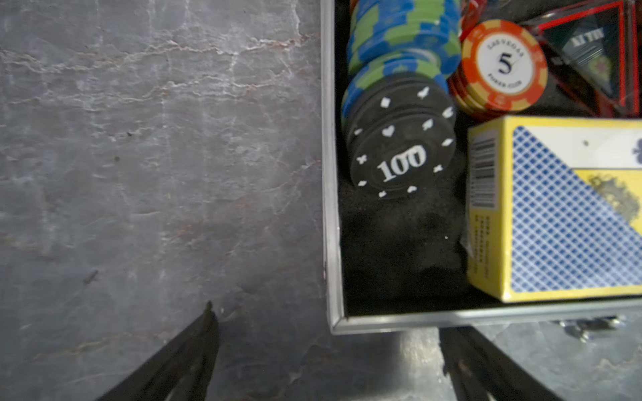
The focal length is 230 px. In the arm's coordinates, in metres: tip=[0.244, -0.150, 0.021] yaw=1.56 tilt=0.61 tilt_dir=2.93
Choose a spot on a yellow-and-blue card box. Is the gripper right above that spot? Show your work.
Yellow-and-blue card box: pixel (555, 207)
Going straight down, the gripper lands at: (320, 315)
Offset right in the picture ≈ 0.085 m
Offset up in the picture ≈ 0.045 m
Picture right, in the arm's axes = (cos(yaw), sin(yaw)) = (cos(1.56), sin(1.56)) = (0.011, 1.000)
Picture up, in the arm's axes = (-sin(yaw), cos(yaw)) = (-1.000, 0.011)
Move = offset right × picture right + offset up × picture up = 0.085 × (0.011, 1.000) + 0.045 × (-1.000, 0.011) = (-0.044, 0.085) m
New position = tip + move = (0.244, -0.150) + (-0.044, 0.085) = (0.200, -0.065) m
Length of the move = √((-0.044)² + 0.085²) = 0.096 m
Lined up (within 0.02 m)? 0.096 ≥ 0.02, so no
